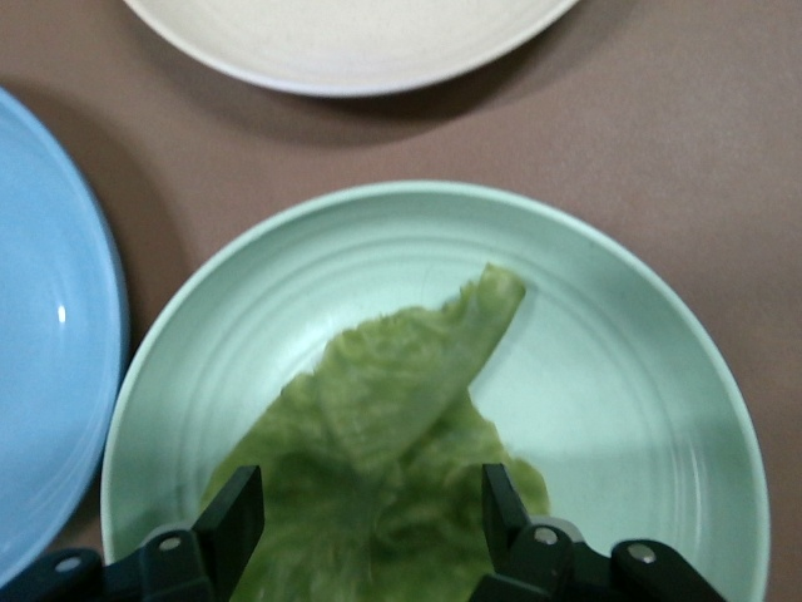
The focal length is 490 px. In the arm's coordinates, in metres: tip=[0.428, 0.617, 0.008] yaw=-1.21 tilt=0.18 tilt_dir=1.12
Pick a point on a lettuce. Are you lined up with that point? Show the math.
Lettuce: pixel (376, 464)
Going straight down, the gripper lands at: (372, 479)
Offset right in the image ≈ 0.005 m
Offset up in the image ≈ 0.010 m
Image right, in the arm's axes = (cos(yaw), sin(yaw)) = (cos(-1.21), sin(-1.21)) = (0.353, -0.936)
Image up, in the arm's axes = (-sin(yaw), cos(yaw)) = (0.936, 0.353)
Move = offset right × image right + offset up × image up = 0.005 × (0.353, -0.936) + 0.010 × (0.936, 0.353) = (0.011, -0.001) m
Goal = tip + move = (0.428, 0.617) + (0.011, -0.001) = (0.439, 0.616) m
Length of the move = √(0.011² + (-0.001)²) = 0.011 m
Lined up (within 0.02 m)? 0.011 < 0.02, so yes
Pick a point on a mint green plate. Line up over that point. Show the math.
Mint green plate: pixel (627, 339)
Going straight down, the gripper lands at: (372, 479)
Offset right in the image ≈ 0.082 m
Offset up in the image ≈ 0.047 m
Image right, in the arm's axes = (cos(yaw), sin(yaw)) = (cos(-1.21), sin(-1.21)) = (0.353, -0.936)
Image up, in the arm's axes = (-sin(yaw), cos(yaw)) = (0.936, 0.353)
Move = offset right × image right + offset up × image up = 0.082 × (0.353, -0.936) + 0.047 × (0.936, 0.353) = (0.073, -0.060) m
Goal = tip + move = (0.428, 0.617) + (0.073, -0.060) = (0.501, 0.557) m
Length of the move = √(0.073² + (-0.060)²) = 0.094 m
Lined up before moving (within 0.02 m)? 0.094 ≥ 0.02, so no
